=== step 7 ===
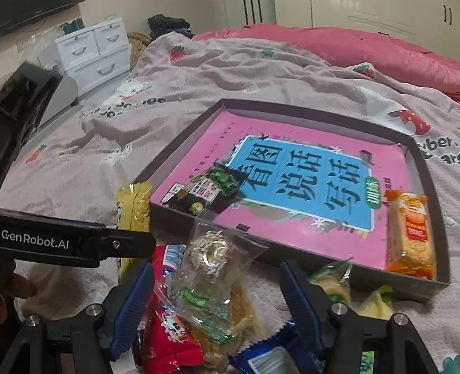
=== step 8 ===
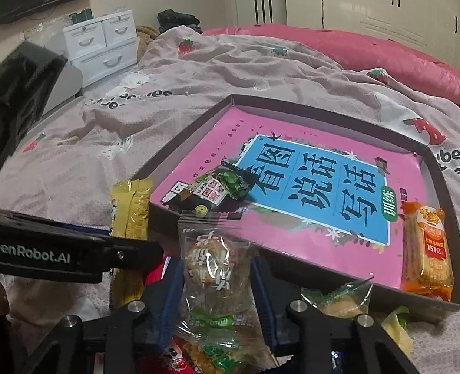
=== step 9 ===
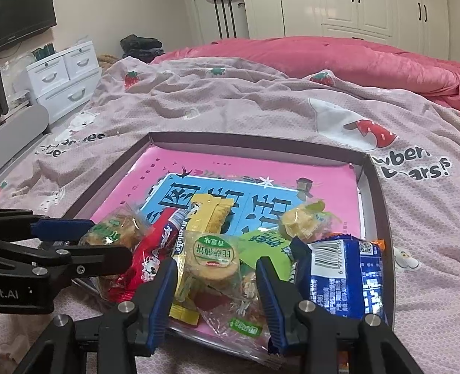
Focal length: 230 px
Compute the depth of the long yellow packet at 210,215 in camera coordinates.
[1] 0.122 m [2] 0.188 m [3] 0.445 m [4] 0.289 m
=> [2]
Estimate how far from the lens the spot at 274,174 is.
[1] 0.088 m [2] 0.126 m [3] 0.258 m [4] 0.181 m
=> [3]
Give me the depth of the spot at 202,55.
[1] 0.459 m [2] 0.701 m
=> [2]
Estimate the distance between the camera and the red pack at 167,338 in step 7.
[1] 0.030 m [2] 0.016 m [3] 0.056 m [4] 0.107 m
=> [4]
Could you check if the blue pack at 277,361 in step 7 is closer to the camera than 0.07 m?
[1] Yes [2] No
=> [2]
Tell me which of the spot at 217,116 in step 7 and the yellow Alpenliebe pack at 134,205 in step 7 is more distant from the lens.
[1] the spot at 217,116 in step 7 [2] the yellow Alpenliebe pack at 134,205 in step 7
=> [1]
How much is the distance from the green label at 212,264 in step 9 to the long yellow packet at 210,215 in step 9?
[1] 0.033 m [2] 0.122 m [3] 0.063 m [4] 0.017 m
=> [3]
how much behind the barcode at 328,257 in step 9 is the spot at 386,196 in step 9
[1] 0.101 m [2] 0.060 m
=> [1]
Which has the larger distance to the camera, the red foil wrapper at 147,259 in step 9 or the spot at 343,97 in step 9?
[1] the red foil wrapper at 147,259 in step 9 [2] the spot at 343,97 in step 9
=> [2]
